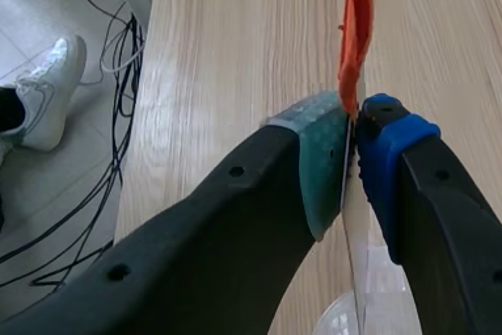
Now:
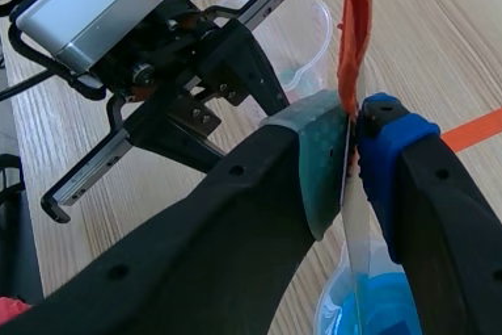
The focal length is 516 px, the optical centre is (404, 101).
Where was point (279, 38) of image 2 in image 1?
[403, 294]
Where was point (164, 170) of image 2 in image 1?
out of view
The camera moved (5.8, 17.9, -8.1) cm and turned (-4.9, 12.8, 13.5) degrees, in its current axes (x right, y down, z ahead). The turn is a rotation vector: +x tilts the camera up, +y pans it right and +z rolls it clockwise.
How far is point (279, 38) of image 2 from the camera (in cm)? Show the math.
In image 1: (403, 294)
Lens distortion: small
Without the rotation = (403, 294) rotated by (4.9, -12.8, -13.5) degrees = (329, 256)
Parallax in y = 256 − 38 = 218 px
Pixels from centre = 256 − 101 = 155 px
Depth = (focal length × move down − pixels from centre × move ahead) / parallax = (516 × 17.9 − 155 × (-8.1)) / 218 = (9236.4 − (-1255.5)) / 218 = 10491.9 / 218 = 48.1 cm
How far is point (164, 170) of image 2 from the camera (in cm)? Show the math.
In image 1: out of view, so can't triangulate
Estimated depth ≈ 40.8 cm
